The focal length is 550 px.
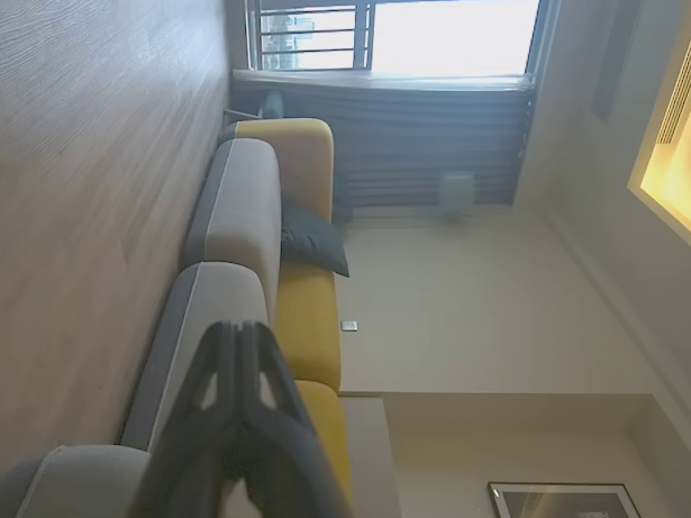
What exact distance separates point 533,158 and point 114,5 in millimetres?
3282

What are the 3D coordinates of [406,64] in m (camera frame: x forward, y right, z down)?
(3.959, 0.401, -1.346)

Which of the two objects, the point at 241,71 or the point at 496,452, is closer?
the point at 496,452

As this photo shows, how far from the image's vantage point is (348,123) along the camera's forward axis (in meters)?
3.894

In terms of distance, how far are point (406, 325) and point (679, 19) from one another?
211.2 centimetres

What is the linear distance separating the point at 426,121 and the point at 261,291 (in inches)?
95.27

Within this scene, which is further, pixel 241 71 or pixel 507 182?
pixel 507 182

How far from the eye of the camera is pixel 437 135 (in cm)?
398.6

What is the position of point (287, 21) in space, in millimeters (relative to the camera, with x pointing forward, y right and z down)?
(3758, -406, -1614)

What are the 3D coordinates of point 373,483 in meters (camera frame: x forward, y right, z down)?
(2.301, 0.109, 0.931)

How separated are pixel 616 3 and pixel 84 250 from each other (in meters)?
3.525

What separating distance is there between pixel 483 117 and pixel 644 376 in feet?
6.266

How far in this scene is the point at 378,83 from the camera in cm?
380.3

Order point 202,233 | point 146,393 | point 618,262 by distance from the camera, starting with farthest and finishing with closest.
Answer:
point 618,262
point 202,233
point 146,393

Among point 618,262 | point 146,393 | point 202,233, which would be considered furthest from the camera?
point 618,262

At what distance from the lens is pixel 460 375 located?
2875 millimetres

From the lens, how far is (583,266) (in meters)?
3.726

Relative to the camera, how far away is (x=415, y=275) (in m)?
3.575

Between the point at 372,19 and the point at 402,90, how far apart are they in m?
0.513

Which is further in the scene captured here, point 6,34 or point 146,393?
point 146,393

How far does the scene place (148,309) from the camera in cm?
165.2

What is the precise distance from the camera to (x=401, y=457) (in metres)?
2.799

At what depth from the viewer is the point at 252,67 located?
373.6cm
